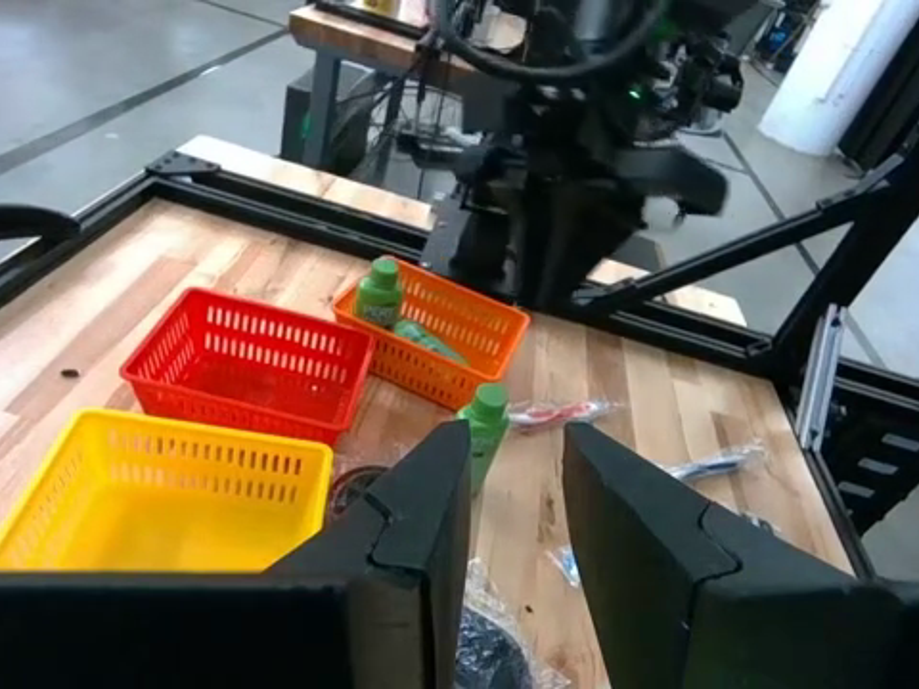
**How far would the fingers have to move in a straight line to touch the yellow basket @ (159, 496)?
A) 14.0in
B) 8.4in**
A

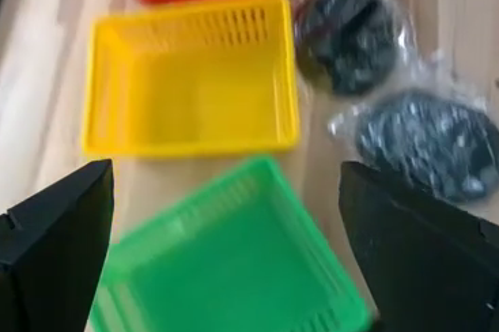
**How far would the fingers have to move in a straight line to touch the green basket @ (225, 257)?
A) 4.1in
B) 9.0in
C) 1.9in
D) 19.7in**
B

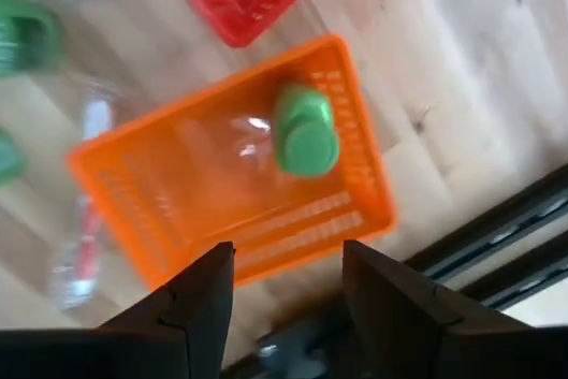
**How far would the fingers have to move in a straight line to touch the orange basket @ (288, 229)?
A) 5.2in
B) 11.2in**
A

